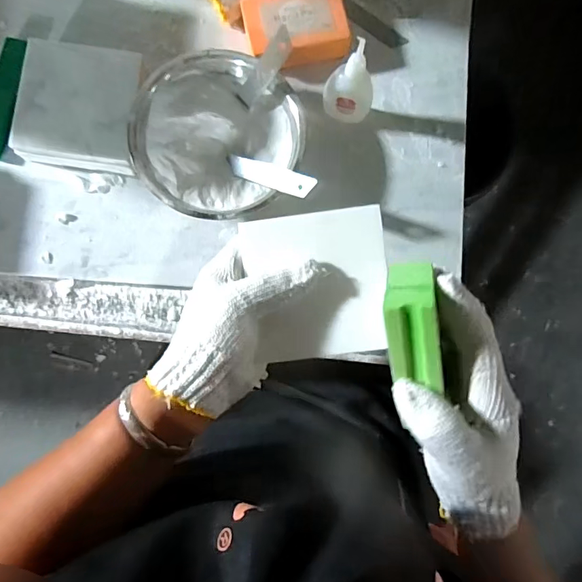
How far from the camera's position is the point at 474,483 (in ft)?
0.839

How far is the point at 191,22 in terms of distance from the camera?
0.437 metres

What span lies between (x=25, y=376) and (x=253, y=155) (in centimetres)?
108.3

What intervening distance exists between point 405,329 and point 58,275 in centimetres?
32.9

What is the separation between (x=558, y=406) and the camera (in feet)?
4.133

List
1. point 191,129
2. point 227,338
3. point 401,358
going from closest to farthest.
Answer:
point 401,358
point 227,338
point 191,129

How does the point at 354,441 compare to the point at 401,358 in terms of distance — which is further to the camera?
the point at 354,441

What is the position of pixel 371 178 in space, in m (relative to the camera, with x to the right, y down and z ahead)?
(0.080, -0.109, 0.423)

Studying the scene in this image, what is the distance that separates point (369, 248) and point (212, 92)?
0.215 meters

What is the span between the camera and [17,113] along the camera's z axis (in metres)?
0.395

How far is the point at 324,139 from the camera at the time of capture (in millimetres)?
429

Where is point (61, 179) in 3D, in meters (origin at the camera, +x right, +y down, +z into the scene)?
(-0.211, -0.103, 0.420)

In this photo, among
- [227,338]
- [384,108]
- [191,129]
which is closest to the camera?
[227,338]

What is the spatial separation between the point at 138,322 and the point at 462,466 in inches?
12.10

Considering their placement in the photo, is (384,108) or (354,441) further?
(384,108)

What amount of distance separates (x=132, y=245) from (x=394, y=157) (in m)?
0.264

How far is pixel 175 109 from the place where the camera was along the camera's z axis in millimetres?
390

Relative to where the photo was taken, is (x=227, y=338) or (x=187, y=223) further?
(x=187, y=223)

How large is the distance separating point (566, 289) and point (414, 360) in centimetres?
123.5

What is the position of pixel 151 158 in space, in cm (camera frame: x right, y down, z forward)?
(-11.8, -11.4, 38.6)

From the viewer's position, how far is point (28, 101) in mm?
397

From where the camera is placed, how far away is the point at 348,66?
358mm

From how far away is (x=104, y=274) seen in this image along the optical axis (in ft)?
1.368
